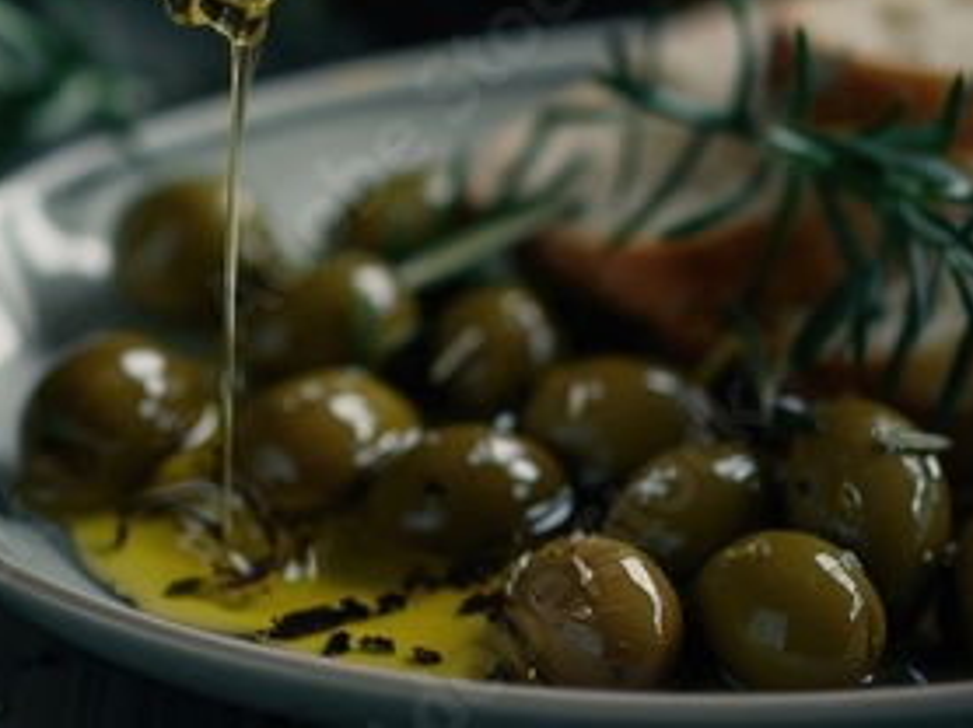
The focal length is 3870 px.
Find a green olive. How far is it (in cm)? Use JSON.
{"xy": [873, 495], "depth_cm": 45.5}
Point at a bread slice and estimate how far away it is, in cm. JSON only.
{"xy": [855, 82], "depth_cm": 54.1}
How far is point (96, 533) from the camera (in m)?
0.482
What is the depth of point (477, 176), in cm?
55.5
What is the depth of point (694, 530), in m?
0.460
